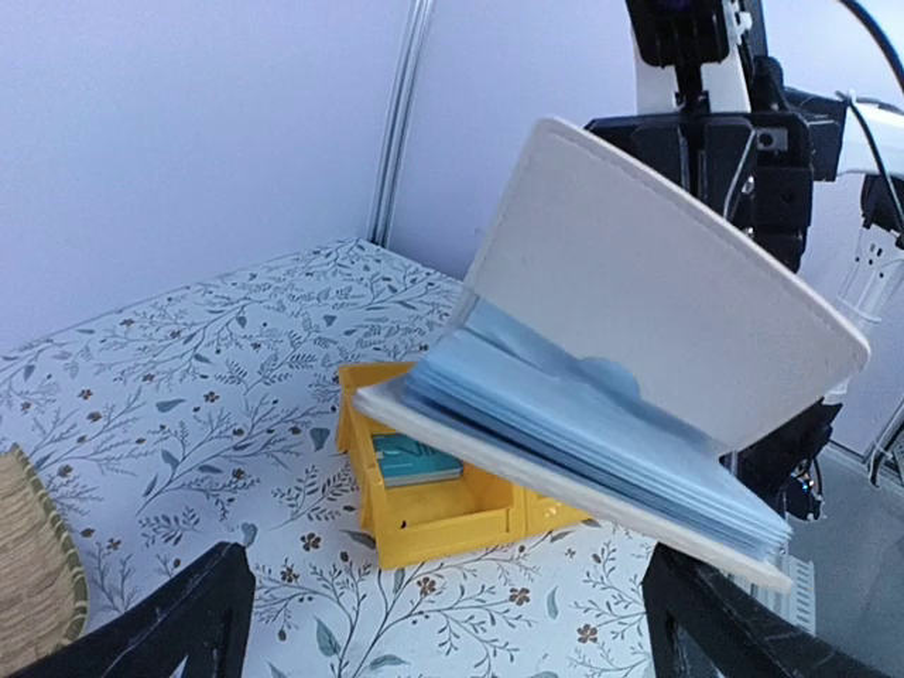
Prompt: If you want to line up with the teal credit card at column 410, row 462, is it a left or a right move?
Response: The teal credit card at column 410, row 462? left.

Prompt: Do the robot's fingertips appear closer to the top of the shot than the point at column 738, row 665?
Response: Yes.

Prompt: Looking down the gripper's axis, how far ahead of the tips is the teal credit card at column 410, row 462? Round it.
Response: The teal credit card at column 410, row 462 is 0.27m ahead.

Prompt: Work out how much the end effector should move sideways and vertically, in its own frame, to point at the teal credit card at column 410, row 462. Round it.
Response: Go 0.03m to the left and 0.20m down.

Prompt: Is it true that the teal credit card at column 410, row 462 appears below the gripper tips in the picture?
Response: No.

